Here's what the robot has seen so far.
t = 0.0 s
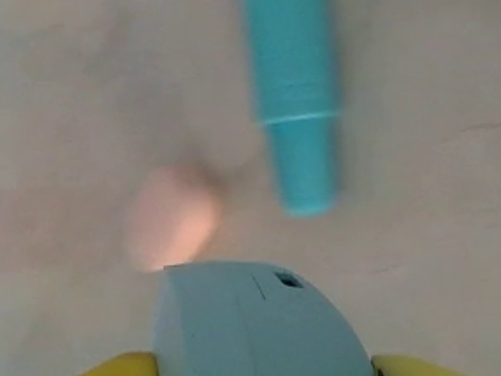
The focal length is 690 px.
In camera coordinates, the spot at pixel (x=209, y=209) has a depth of 13.0 in.
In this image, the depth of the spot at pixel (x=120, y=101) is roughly 16.3 in.
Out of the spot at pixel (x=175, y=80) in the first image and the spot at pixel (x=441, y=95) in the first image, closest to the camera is the spot at pixel (x=441, y=95) in the first image.
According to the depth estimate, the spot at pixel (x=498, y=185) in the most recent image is 8.6 in from the camera.
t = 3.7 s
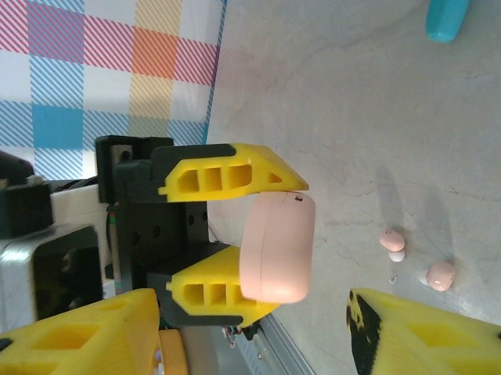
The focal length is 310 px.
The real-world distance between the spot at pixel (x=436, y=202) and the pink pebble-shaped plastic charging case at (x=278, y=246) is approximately 6.9 in.
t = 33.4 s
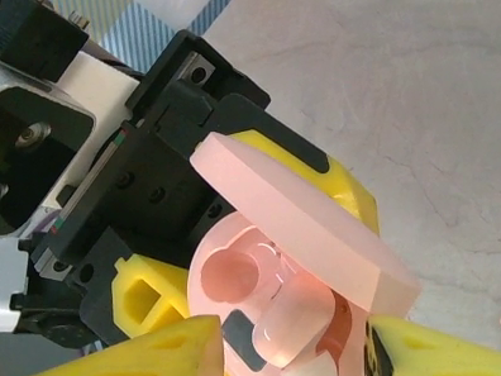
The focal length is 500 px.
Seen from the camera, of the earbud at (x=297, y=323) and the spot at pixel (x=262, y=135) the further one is the spot at pixel (x=262, y=135).
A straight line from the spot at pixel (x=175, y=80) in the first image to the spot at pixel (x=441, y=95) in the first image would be 6.7 in long.
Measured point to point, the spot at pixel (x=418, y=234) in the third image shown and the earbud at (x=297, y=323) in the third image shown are 11.3 in apart.
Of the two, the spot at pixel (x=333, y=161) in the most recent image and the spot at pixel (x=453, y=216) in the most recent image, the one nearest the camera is the spot at pixel (x=333, y=161) in the most recent image.
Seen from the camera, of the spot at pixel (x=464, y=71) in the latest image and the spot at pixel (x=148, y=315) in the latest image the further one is the spot at pixel (x=464, y=71) in the latest image.
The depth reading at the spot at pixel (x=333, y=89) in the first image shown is 10.2 in.
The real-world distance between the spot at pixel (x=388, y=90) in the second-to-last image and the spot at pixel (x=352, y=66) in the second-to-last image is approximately 2.2 in.
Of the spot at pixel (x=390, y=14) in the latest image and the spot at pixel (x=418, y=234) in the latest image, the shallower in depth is the spot at pixel (x=418, y=234) in the latest image.
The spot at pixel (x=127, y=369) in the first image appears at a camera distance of 3.4 in.
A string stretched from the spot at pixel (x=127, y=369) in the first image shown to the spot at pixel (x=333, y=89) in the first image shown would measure 7.4 in.
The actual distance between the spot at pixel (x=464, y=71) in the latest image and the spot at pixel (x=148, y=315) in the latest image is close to 13.8 in.
